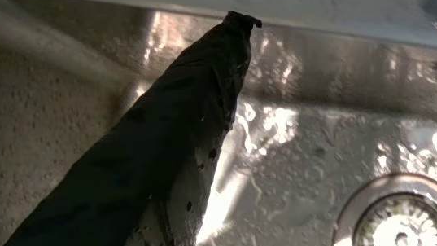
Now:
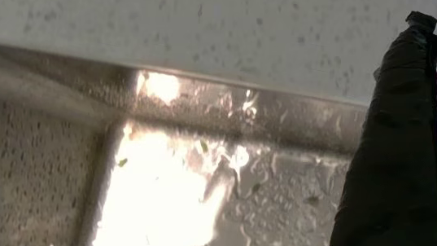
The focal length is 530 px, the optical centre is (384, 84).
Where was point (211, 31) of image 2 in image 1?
out of view
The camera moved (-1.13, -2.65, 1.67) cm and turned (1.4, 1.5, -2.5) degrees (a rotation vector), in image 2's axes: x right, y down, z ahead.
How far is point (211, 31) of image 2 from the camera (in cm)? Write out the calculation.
Same point in image 1: out of view, so can't triangulate
Depth ≈ 21.0 cm
